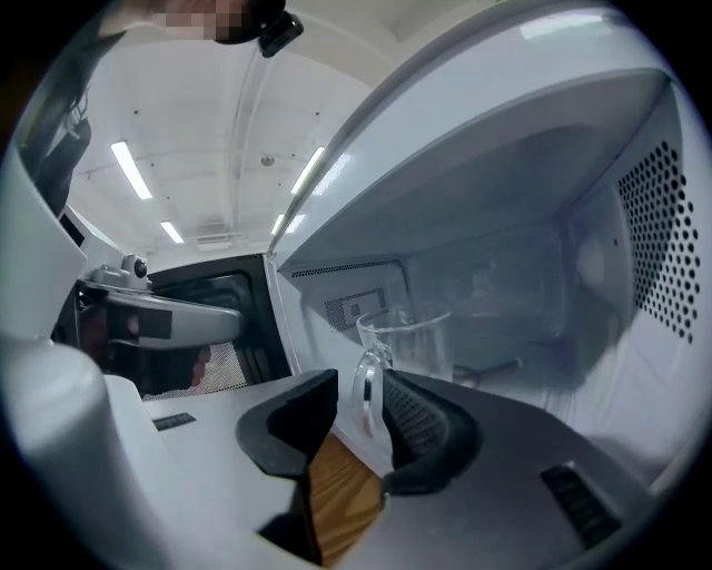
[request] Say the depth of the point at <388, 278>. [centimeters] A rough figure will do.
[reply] 35
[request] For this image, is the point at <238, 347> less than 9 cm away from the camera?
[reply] no
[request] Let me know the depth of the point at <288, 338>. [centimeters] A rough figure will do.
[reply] 21
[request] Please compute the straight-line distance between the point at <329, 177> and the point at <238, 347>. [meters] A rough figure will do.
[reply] 0.23
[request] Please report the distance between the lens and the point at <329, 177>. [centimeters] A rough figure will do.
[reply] 8
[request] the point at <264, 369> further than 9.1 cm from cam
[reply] yes
